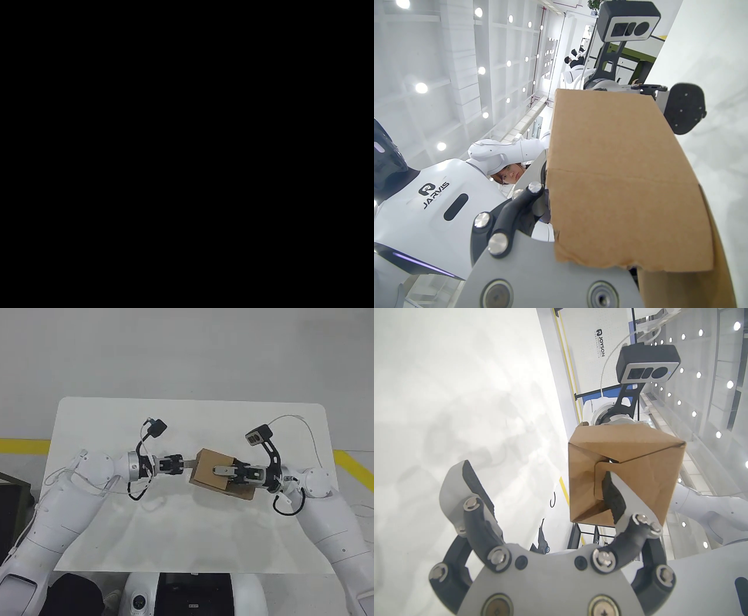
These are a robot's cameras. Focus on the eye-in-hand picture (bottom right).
<question>In terms of distance to the camera, which is greater: point column 582, row 335 or the carton at column 637, row 471?
A. point column 582, row 335
B. the carton at column 637, row 471</question>
<answer>A</answer>
<question>Pick the nearer of point column 492, row 579 and point column 672, row 412.
A. point column 492, row 579
B. point column 672, row 412</question>
<answer>A</answer>
<question>Measure how far point column 672, row 412 and the carton at column 637, row 471 are from each other.
A. 1544.9 cm
B. 1069.1 cm
C. 739.8 cm
D. 511.9 cm</question>
<answer>C</answer>
<question>Quick one: how much further out is point column 688, row 341 than point column 659, row 494?
A. 545.3 cm
B. 369.8 cm
C. 250.7 cm</question>
<answer>B</answer>
<question>the depth at point column 467, row 339?
A. 21.2 cm
B. 4.9 cm
C. 10.2 cm</question>
<answer>A</answer>
